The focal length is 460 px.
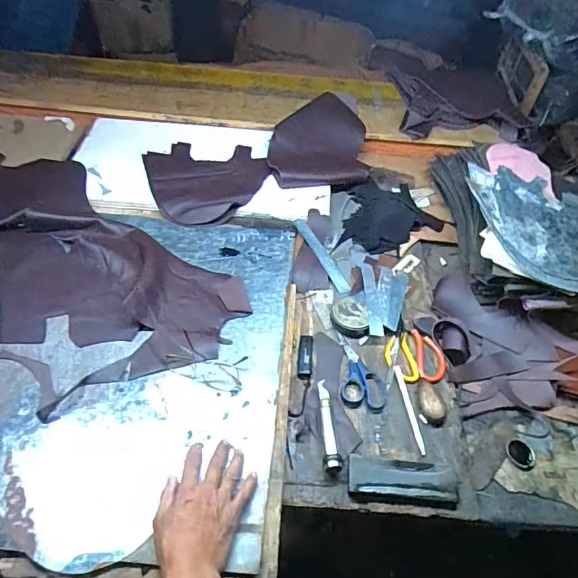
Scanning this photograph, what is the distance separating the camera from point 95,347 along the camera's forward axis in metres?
0.726

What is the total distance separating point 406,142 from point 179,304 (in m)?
0.728

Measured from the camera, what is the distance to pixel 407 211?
1048 millimetres

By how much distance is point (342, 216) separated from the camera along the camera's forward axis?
1009mm

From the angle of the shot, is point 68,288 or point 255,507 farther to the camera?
point 68,288

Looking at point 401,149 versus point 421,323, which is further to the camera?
point 401,149

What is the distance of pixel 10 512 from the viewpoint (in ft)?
1.806

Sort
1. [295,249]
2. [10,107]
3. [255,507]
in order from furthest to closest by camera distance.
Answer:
[10,107]
[295,249]
[255,507]

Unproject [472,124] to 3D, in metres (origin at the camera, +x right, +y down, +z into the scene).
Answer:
(0.470, -0.421, 1.165)

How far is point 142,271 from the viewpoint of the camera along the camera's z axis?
84.0 cm

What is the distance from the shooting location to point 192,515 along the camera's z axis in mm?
517

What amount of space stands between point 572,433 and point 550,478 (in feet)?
0.327

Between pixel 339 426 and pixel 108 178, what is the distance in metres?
0.848

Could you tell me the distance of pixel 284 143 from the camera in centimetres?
107.6

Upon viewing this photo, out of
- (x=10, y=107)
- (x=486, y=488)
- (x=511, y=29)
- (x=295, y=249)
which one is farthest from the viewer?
(x=511, y=29)

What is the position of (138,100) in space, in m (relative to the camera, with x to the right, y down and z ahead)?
(-0.388, -0.485, 1.171)

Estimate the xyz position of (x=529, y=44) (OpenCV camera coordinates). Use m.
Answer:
(0.680, -0.693, 1.288)

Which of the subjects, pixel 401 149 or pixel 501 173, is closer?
pixel 501 173

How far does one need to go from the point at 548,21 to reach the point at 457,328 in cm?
100.8

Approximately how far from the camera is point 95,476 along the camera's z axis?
59.4 centimetres

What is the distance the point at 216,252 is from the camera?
900 millimetres

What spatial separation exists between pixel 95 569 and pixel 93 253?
0.539m

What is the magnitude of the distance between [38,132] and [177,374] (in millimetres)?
832
